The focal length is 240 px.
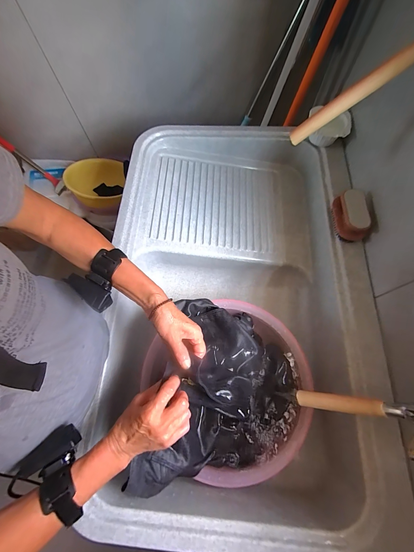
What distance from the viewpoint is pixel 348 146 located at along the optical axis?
1.994 feet

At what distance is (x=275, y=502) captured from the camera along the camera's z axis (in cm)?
42.5

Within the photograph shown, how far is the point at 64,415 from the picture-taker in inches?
13.05

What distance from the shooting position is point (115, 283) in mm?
361

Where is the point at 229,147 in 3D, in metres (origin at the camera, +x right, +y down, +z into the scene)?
(0.063, -0.376, 0.710)

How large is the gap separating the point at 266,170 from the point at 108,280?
1.998ft

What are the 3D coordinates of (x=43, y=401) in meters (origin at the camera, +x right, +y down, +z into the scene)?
(-0.217, 0.166, 0.297)

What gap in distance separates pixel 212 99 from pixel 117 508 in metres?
1.427

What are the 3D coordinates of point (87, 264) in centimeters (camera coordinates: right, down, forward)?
(-18.4, -1.8, 35.4)

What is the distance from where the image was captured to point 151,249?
58.4 cm

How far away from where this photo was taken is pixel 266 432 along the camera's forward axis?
1.529 ft

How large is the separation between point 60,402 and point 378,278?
0.590 meters

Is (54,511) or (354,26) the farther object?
(354,26)

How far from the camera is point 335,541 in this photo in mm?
349

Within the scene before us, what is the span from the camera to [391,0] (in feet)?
1.768

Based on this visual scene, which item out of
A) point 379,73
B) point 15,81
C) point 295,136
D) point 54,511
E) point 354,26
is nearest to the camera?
point 54,511

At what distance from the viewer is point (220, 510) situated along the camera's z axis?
381 millimetres

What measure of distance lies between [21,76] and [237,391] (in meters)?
1.303

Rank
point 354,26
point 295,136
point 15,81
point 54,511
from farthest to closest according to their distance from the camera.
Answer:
point 15,81 > point 354,26 > point 295,136 > point 54,511

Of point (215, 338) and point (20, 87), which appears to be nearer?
point (215, 338)

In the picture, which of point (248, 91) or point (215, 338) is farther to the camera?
point (248, 91)

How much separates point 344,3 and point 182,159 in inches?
20.16

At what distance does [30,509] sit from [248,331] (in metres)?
0.418
